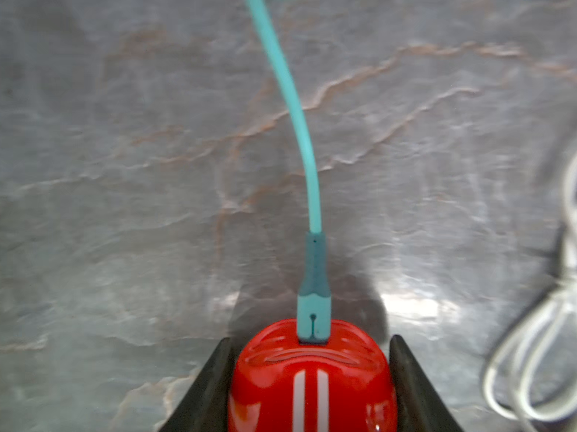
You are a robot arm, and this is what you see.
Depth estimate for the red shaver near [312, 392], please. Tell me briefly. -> 6.5cm.
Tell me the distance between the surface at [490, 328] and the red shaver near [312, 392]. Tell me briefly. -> approx 7.9cm
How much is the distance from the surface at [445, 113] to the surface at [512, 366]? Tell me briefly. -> Just about 10.3cm.
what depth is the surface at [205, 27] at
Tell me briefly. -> Around 7.6cm.
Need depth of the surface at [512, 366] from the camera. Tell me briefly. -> Maybe 9.5cm.
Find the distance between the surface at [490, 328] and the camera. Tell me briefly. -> Close to 9.2cm.
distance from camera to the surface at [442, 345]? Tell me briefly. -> Approximately 9.5cm.
